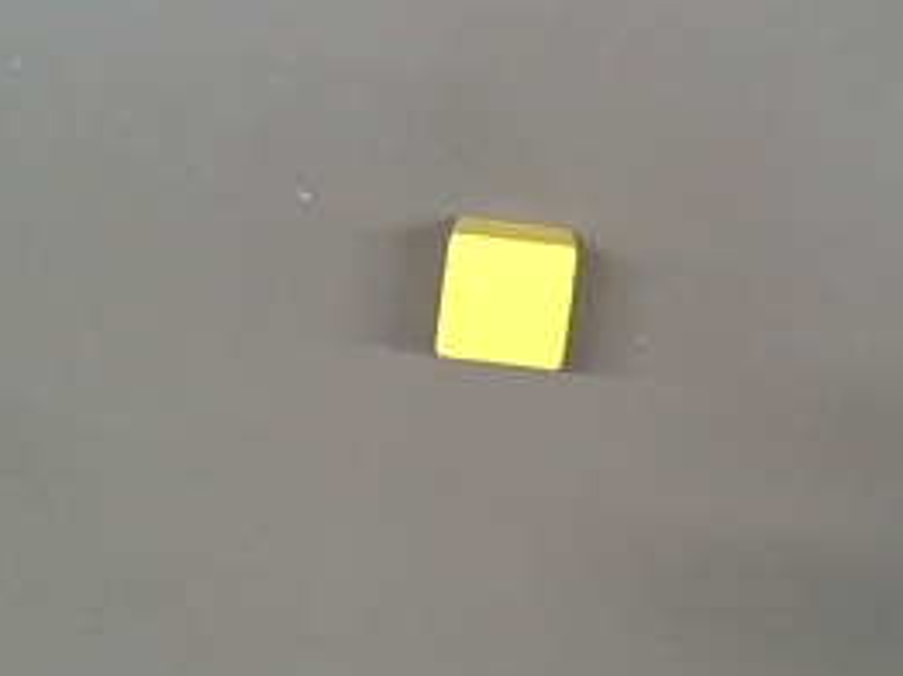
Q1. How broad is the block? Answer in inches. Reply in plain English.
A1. 2.2 inches

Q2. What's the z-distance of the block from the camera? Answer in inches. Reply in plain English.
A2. The block sits about 20.3 inches away.

